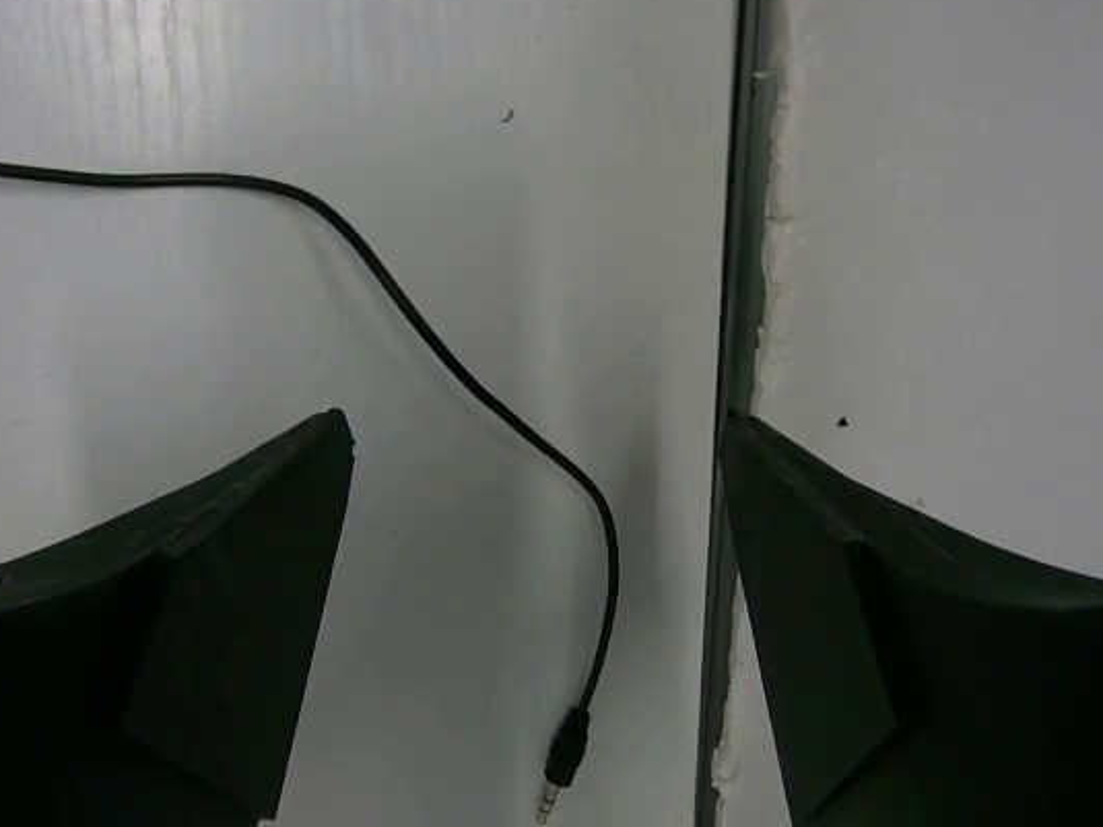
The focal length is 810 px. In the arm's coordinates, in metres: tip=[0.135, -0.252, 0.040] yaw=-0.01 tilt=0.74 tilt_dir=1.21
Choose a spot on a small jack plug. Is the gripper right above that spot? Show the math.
Small jack plug: pixel (574, 733)
Going straight down, the gripper lands at: (488, 382)
Offset right in the picture ≈ 0.020 m
Offset up in the picture ≈ -0.100 m
Picture right, in the arm's axes = (cos(yaw), sin(yaw)) = (cos(-0.01), sin(-0.01)) = (1.000, -0.010)
Picture up, in the arm's axes = (-sin(yaw), cos(yaw)) = (0.010, 1.000)
Move = offset right × picture right + offset up × picture up = 0.020 × (1.000, -0.010) + (-0.100) × (0.010, 1.000) = (0.019, -0.100) m
Target = tip + move = (0.135, -0.252) + (0.019, -0.100) = (0.154, -0.352) m
Length of the move = √(0.019² + (-0.100)²) = 0.102 m
Lined up (within 0.02 m)? 0.102 ≥ 0.02, so no
